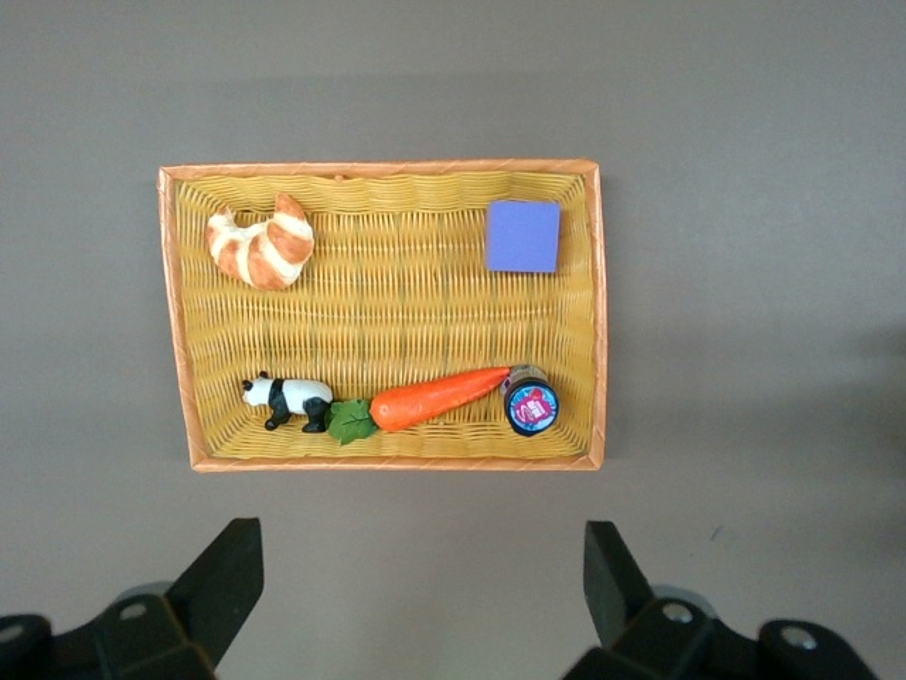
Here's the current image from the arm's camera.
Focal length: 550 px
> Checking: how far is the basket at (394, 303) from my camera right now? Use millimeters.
559 mm
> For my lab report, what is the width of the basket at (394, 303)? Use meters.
0.279 m
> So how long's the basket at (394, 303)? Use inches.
15.6 in
